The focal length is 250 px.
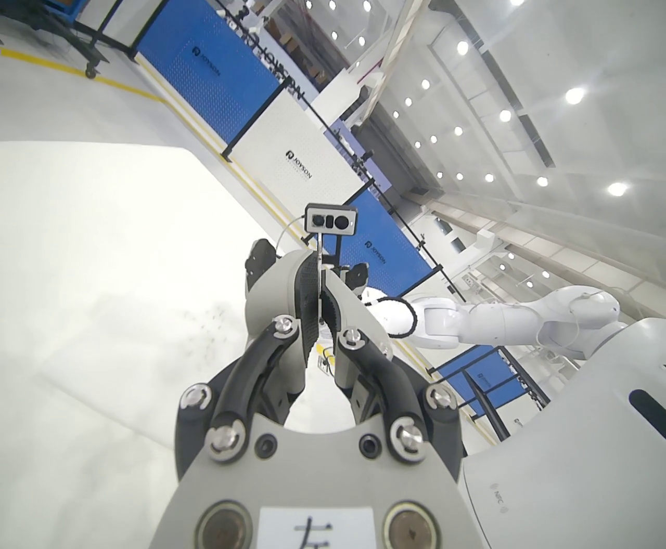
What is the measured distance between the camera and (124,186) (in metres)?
0.400

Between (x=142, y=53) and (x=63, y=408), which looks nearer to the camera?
(x=63, y=408)

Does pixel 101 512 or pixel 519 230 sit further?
pixel 519 230

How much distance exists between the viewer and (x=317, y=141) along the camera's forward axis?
2.865 meters

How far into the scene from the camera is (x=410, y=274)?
3522mm

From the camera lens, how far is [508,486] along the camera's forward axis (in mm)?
331

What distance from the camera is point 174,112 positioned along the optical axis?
8.292 feet

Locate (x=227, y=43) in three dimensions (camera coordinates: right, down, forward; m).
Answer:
(-1.008, -2.422, 2.437)

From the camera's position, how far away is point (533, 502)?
299mm

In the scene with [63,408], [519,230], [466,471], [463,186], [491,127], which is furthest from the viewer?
[463,186]

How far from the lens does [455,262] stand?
22.084ft

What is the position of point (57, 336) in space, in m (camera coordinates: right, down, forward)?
(-0.250, 0.057, 0.216)

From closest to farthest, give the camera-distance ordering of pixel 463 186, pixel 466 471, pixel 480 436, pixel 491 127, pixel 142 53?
pixel 466 471 < pixel 142 53 < pixel 480 436 < pixel 491 127 < pixel 463 186

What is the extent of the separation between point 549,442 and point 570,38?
8389 mm

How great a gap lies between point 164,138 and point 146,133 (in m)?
0.213

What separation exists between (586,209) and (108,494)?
8.624 metres

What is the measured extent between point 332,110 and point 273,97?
17.049ft

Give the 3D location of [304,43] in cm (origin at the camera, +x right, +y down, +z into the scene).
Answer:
(-60.8, -714.2, 729.5)

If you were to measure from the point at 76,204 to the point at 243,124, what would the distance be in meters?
3.038

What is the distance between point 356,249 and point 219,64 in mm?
2620

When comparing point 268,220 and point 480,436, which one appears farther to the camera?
point 480,436

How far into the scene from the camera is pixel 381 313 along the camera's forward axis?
354mm

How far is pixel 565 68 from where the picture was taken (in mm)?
4784
